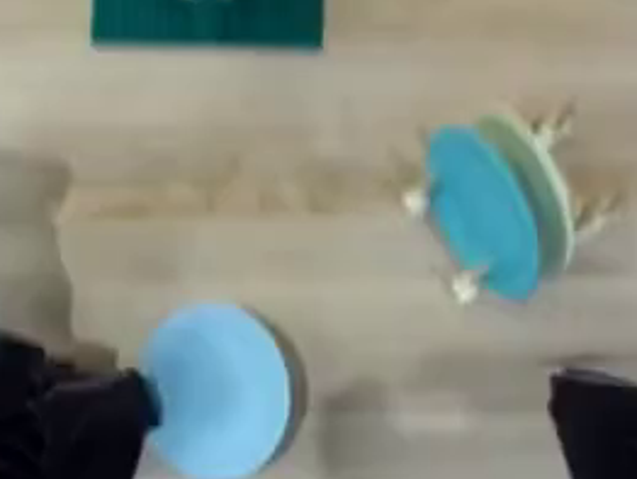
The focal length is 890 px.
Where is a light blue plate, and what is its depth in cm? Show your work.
Location: (217, 365)
Edge pixels: (158, 397), (289, 388)
Span in pixels = √((289 − 158)² + (397 − 388)²) = 131 px
Real span ≈ 8.6 cm
Distance from the camera = focal length × real span ÷ span in pixels = 890 × 8.6 ÷ 131 = 58.4 cm
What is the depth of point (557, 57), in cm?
62.0
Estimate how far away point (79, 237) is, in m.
0.599
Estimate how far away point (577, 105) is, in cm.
61.6
